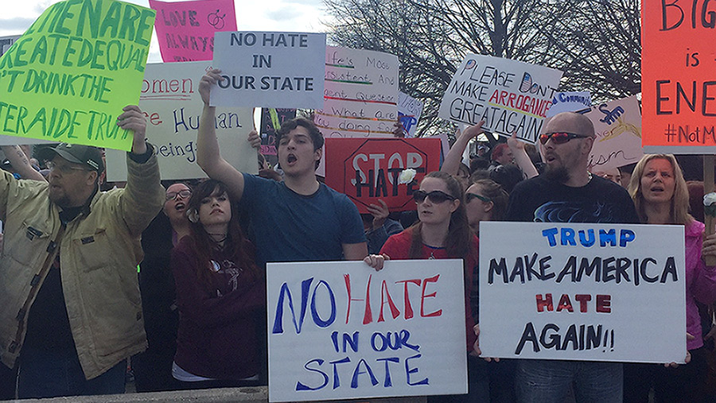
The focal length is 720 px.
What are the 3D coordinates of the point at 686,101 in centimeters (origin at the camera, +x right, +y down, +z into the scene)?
(146, -45, 319)

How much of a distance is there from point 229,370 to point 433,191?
1240 millimetres

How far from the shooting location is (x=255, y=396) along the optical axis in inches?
114

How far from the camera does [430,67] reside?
18.7m

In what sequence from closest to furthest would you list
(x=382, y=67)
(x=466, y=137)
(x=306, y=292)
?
1. (x=306, y=292)
2. (x=466, y=137)
3. (x=382, y=67)

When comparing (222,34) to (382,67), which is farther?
(382,67)

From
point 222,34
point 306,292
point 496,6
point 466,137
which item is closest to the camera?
point 306,292

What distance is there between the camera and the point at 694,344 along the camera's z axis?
11.0 ft

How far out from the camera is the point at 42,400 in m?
2.77

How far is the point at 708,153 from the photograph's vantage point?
317cm

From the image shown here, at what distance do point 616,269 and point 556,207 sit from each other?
0.36m

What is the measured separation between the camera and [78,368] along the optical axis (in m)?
3.36

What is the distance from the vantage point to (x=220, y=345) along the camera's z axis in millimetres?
3262

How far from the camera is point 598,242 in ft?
9.77

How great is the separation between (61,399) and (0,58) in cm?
156

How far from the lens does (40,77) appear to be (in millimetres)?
3115

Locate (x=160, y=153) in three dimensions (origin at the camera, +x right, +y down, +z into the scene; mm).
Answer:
(-1167, -286, 4234)

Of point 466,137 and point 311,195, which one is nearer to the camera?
point 311,195

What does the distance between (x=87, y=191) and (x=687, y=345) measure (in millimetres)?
2915

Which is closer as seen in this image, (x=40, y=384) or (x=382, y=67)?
(x=40, y=384)

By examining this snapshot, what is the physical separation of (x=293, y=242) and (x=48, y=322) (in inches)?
46.5

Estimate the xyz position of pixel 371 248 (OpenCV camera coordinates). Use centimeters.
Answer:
(8, 26, 404)

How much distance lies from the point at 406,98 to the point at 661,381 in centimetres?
448
